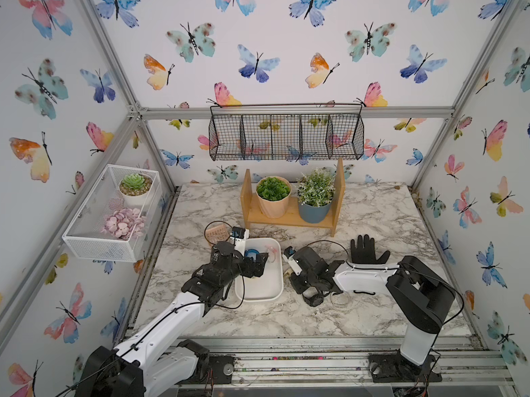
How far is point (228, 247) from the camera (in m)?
0.650
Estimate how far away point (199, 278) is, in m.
0.649
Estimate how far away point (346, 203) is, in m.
1.172
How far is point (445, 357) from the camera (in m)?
0.784
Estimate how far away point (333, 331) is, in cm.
82.8
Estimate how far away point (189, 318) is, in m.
0.536
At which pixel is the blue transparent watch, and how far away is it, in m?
(249, 253), 0.992 m
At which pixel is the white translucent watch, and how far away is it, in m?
(339, 300), 0.890 m
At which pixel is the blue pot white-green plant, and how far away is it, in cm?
(316, 187), 89.5 cm
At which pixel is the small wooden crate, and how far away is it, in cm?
(220, 233), 105.8 cm
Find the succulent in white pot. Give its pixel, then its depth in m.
(134, 187), 0.722 m
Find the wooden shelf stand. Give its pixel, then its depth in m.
(252, 216), 1.024 m
